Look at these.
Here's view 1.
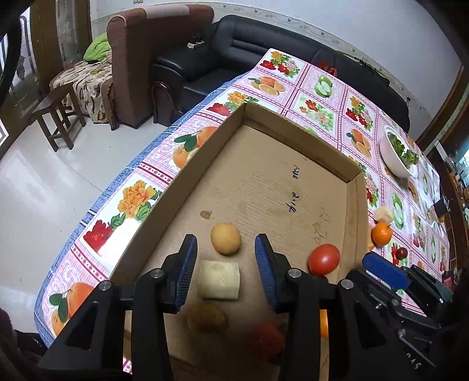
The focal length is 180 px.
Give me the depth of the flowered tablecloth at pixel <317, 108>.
339 millimetres.

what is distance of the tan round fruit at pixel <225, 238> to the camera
It's about 146 millimetres away.

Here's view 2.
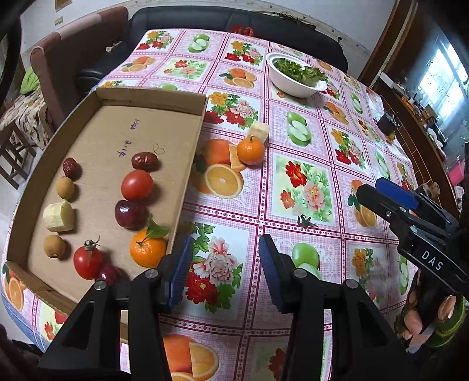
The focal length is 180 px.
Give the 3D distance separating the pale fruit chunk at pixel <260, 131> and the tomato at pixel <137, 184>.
Straight line: 167 millimetres.

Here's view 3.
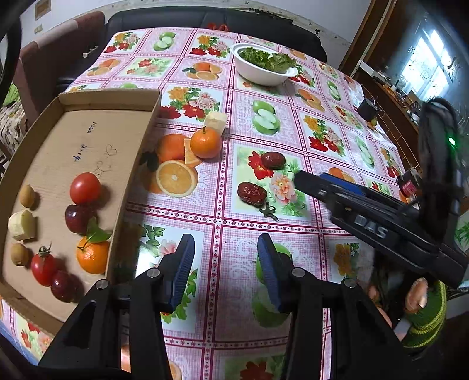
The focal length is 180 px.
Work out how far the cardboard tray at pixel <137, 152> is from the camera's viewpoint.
154 millimetres or so.

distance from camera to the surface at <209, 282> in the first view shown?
Close to 118 millimetres.

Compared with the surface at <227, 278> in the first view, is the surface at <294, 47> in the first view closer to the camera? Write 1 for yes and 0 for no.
0

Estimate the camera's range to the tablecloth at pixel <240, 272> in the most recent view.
158 millimetres.

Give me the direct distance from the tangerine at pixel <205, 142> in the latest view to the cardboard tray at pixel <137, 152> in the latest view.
They're about 74 millimetres apart.

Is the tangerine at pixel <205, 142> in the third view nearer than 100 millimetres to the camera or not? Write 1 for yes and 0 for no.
0

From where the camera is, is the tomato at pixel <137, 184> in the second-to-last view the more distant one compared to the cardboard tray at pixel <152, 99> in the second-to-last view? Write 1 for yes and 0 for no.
0

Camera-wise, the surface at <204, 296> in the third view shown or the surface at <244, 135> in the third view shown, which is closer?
The surface at <204, 296> in the third view shown, it seems.

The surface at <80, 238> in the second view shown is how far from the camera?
It's roughly 147 millimetres from the lens.

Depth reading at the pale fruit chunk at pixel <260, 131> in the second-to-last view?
About 232 millimetres.

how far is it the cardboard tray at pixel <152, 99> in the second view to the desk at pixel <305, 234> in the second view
They're about 290 millimetres apart.

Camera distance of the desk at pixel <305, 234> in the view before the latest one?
Roughly 201 millimetres.

